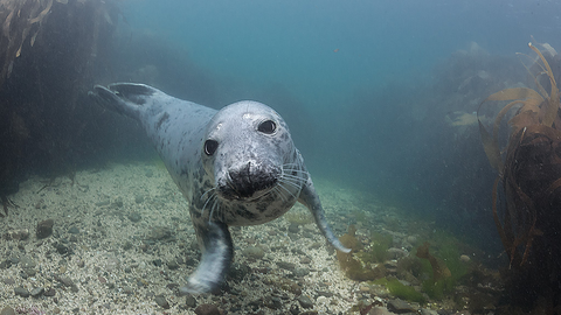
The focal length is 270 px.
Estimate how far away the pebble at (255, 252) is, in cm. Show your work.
Edges: (243, 253), (264, 253)
Actual size ~ 24.6 cm
Size in the image = 264 - 243 = 21 px
Depth = focal length * actual size / size in the image = 270 * 24.6 / 21 = 316.3 cm
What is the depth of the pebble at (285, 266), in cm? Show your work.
Edges: (276, 263), (295, 267)
Actual size ~ 21.0 cm
Size in the image = sqrt((295 - 276)**2 + (267 - 263)**2) = 19 px
Depth = focal length * actual size / size in the image = 270 * 21.0 / 19 = 298.4 cm
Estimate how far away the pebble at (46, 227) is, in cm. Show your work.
Edges: (45, 220), (44, 238)
Actual size ~ 19.2 cm
Size in the image = sqrt((45 - 44)**2 + (238 - 220)**2) = 18 px
Depth = focal length * actual size / size in the image = 270 * 19.2 / 18 = 288.0 cm
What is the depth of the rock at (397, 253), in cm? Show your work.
Edges: (387, 252), (408, 253)
Actual size ~ 28.6 cm
Size in the image = sqrt((408 - 387)**2 + (253 - 252)**2) = 21 px
Depth = focal length * actual size / size in the image = 270 * 28.6 / 21 = 367.7 cm
